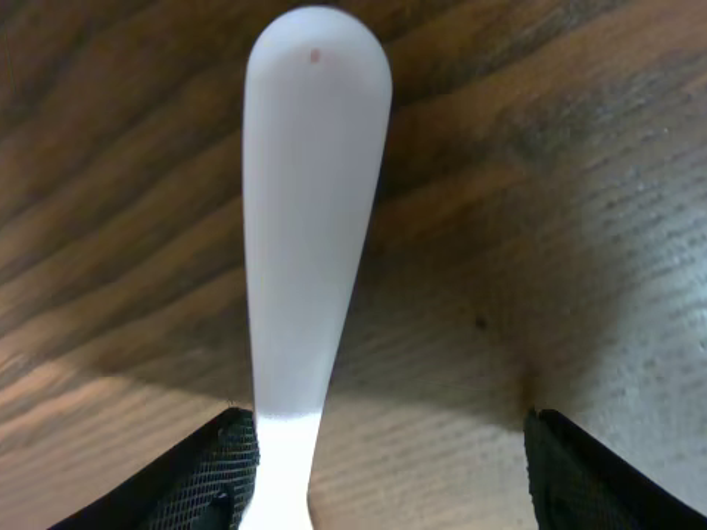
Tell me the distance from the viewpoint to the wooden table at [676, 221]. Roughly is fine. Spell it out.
eight centimetres
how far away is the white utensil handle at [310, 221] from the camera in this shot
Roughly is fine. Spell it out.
eight centimetres
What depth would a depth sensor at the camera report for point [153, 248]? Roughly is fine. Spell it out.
nine centimetres
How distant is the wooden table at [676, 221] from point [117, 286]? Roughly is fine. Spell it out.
eleven centimetres
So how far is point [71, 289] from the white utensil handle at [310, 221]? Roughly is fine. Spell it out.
six centimetres
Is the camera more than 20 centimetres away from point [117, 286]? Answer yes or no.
no
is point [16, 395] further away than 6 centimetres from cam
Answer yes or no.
yes
